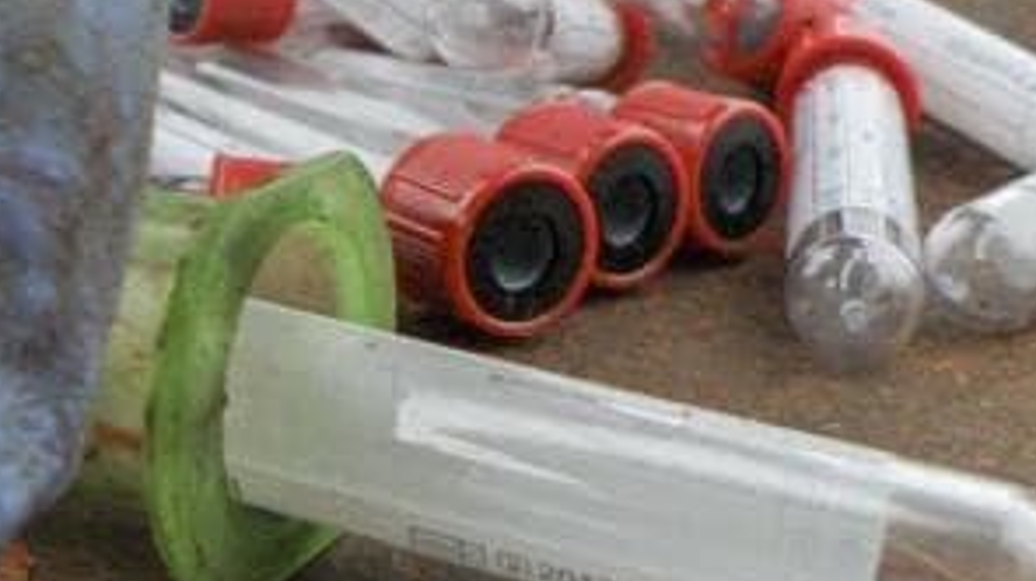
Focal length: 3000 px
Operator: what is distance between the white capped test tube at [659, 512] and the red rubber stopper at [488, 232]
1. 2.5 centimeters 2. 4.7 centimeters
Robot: 2
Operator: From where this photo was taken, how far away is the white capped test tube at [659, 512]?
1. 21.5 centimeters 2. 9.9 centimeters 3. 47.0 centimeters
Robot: 1
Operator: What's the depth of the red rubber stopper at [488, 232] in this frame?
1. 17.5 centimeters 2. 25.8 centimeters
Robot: 2
